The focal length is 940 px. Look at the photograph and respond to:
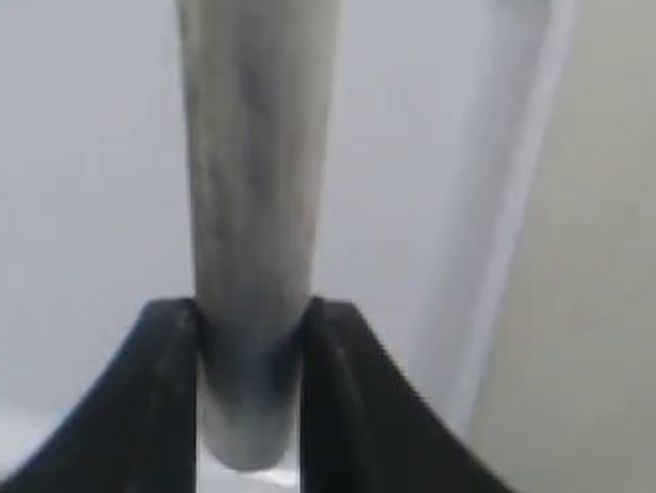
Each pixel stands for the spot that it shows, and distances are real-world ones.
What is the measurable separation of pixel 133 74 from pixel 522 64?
0.357ft

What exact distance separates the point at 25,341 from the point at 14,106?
0.238 feet

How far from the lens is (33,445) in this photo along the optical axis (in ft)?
0.965

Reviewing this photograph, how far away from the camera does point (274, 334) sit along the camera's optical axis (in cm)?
11.4

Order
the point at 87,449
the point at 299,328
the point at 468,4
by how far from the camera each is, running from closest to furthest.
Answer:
the point at 87,449, the point at 299,328, the point at 468,4

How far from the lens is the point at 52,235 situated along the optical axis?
0.898 ft

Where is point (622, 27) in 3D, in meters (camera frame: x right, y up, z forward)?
(0.081, 0.061, 0.266)

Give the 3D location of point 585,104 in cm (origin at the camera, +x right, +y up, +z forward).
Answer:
(7.3, 4.0, 27.3)

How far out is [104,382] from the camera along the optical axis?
3.74 inches

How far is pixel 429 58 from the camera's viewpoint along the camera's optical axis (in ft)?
0.866

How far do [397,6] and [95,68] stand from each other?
0.282 feet

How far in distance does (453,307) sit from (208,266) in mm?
191

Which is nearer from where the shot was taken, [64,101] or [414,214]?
[64,101]

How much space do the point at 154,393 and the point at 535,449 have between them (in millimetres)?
240

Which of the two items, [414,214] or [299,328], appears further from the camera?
[414,214]

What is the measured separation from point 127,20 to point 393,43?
0.074m

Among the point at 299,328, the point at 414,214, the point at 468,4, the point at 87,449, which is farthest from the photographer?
the point at 414,214

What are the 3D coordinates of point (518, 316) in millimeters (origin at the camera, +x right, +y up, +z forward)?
(57, -20, 297)

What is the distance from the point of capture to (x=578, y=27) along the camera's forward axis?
0.868ft

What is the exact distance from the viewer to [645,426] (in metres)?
0.314

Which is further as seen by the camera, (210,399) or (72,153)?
(72,153)

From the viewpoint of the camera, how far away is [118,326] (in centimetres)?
28.6

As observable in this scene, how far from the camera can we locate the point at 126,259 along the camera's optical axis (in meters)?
0.278
